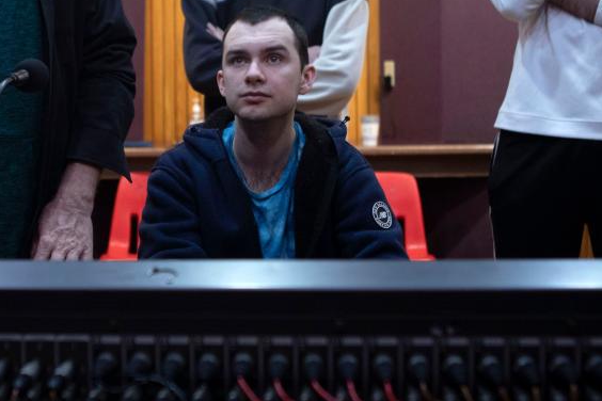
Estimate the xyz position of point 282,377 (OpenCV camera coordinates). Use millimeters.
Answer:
(-16, 144, 802)

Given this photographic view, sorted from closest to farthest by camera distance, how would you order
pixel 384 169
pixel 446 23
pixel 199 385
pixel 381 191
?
pixel 199 385 < pixel 381 191 < pixel 384 169 < pixel 446 23

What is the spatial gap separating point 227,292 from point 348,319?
0.10 meters

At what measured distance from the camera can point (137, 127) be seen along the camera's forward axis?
6.94 meters

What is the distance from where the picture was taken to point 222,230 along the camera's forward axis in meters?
1.76

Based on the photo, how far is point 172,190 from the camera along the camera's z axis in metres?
1.78

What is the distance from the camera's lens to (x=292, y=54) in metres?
1.92

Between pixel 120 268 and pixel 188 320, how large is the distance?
0.09 meters

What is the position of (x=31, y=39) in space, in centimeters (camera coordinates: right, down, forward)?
(-45, -27, 157)

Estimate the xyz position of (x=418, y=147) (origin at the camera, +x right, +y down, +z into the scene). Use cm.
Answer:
(51, -23, 426)

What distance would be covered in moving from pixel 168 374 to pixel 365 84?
6202 millimetres

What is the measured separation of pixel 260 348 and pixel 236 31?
1.23m

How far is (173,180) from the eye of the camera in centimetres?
178

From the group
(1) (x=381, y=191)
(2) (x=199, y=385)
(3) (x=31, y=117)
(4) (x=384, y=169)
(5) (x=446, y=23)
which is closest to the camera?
(2) (x=199, y=385)

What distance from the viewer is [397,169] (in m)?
4.25

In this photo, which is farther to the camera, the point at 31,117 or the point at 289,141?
the point at 289,141

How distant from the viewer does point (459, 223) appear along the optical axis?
4565 mm

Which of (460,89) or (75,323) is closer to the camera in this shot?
(75,323)

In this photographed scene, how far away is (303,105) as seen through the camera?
2449mm

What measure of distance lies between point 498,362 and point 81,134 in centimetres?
99

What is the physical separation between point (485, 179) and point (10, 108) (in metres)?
3.22

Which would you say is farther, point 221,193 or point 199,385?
point 221,193

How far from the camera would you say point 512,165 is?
6.46 feet
